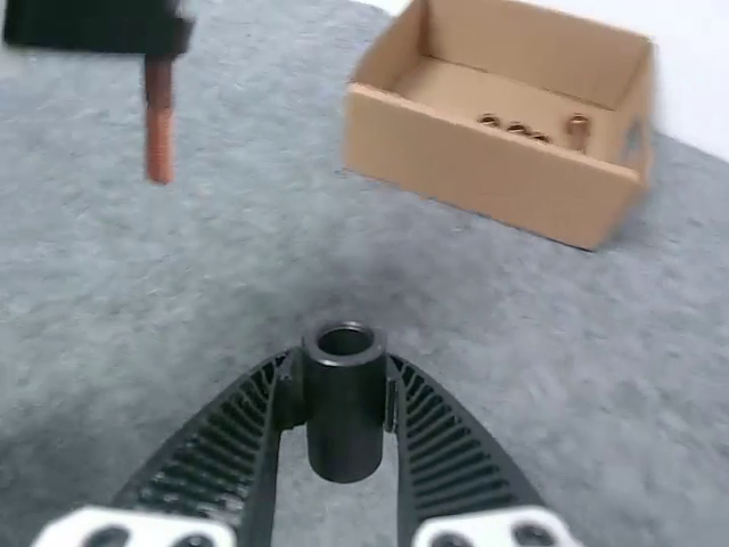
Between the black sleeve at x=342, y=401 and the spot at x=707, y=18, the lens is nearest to the black sleeve at x=342, y=401.
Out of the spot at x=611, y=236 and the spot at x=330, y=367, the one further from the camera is the spot at x=611, y=236.
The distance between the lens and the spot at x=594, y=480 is twenty-six centimetres.
